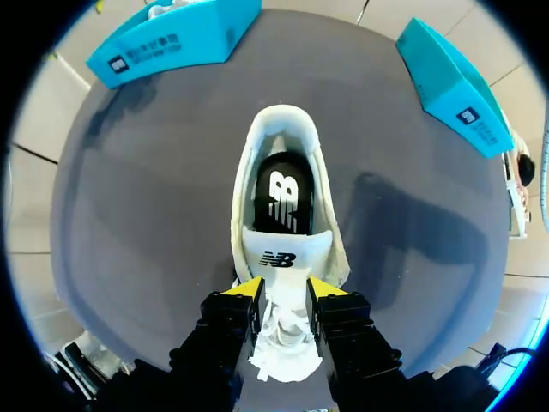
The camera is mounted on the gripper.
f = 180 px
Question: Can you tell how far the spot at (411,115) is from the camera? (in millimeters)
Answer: approx. 252 millimeters

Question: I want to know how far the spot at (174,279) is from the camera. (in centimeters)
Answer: approx. 19.7 centimeters

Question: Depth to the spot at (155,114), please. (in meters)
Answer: approx. 0.214 meters

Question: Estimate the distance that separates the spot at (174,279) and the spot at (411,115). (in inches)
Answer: approx. 19.1 inches

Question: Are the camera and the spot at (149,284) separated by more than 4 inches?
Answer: yes

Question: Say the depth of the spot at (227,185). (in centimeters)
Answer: approx. 21.4 centimeters

